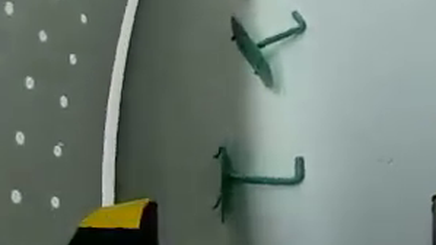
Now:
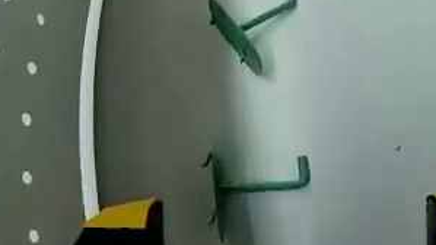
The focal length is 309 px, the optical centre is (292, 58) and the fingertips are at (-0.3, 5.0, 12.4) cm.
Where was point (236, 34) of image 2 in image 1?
[252, 50]
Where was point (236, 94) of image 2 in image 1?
[248, 102]
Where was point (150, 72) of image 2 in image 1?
[174, 77]
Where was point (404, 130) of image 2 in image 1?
[397, 144]
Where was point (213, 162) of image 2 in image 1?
[223, 155]
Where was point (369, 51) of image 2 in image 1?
[368, 73]
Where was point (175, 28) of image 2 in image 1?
[199, 40]
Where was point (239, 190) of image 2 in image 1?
[243, 180]
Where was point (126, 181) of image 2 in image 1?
[143, 170]
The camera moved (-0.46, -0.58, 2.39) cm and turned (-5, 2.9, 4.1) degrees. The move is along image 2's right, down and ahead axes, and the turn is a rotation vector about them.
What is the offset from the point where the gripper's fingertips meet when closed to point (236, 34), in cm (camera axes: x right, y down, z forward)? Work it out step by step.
Same point in image 1: (252, 50)
Lens distortion: small
Corrected for the turn = (252, 50) rotated by (5, -2.9, -4.1) degrees = (234, 26)
Disparity in y = 26 - 34 = -8 px, too small to triangulate
Depth: about 13.9 cm
Right of the camera = (x - centre x) * depth / focal length = (236 - 292) * 13.9 / 309 = -2.5 cm
Down from the camera = (y - centre y) * depth / focal length = (34 - 58) * 13.9 / 309 = -1.1 cm
From the fingertips = (right, down, depth) - fingertips = (-2.5, -1.1, 13.9) - (-0.3, 5.0, 12.4) = (-2.2, -6.1, 1.5) cm
Between the fingers? no
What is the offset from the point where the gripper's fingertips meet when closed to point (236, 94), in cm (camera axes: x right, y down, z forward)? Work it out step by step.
Same point in image 1: (248, 102)
Lens distortion: small
Corrected for the turn = (248, 102) rotated by (5, -2.9, -4.1) degrees = (235, 79)
Disparity in y = 79 - 94 = -15 px
Pixels from centre = 79 - 58 = 21 px
Depth = (focal length * move down - pixels from centre * move ahead) / disparity = (309 * (-0.58) - 21 * 2.39) / (-15) = (-179.22 - 50.19) / (-15) = -229.41 / (-15) = 15.3 cm
Right of the camera = (x - centre x) * depth / focal length = (236 - 292) * 15.3 / 309 = -2.8 cm
Down from the camera = (y - centre y) * depth / focal length = (94 - 58) * 15.3 / 309 = 1.8 cm
From the fingertips = (right, down, depth) - fingertips = (-2.8, 1.8, 15.3) - (-0.3, 5.0, 12.4) = (-2.5, -3.2, 2.9) cm
Between the fingers? no
